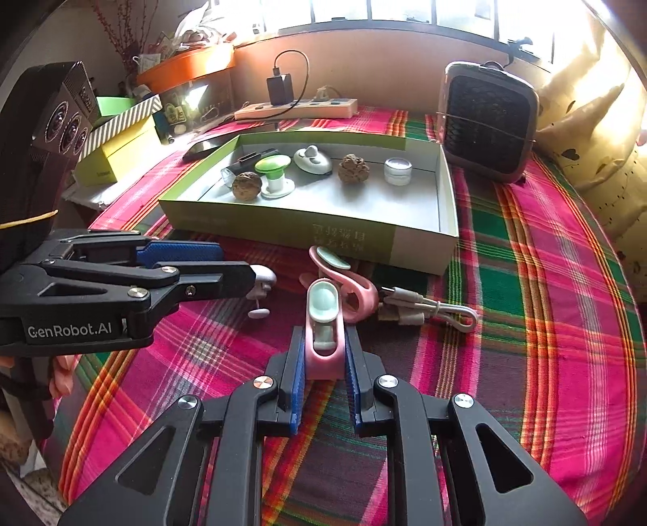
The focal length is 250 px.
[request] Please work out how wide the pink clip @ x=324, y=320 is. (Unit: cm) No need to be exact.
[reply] 2
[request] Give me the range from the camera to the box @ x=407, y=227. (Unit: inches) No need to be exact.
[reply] 5
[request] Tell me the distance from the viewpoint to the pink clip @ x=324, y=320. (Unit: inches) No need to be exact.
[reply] 4
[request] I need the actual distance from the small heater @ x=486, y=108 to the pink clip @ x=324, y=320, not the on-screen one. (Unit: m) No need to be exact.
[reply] 0.26
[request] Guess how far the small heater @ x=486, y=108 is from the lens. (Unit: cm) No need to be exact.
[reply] 17
